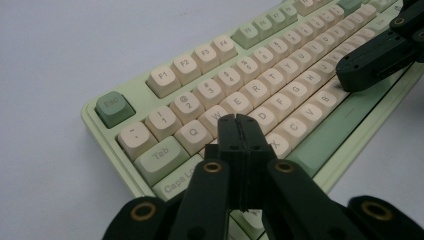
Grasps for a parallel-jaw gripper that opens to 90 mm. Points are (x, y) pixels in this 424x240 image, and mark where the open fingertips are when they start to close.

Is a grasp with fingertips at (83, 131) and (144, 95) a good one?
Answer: Yes

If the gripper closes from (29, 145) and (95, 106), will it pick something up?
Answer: No

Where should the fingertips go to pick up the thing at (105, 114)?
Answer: [[80, 123], [137, 90]]

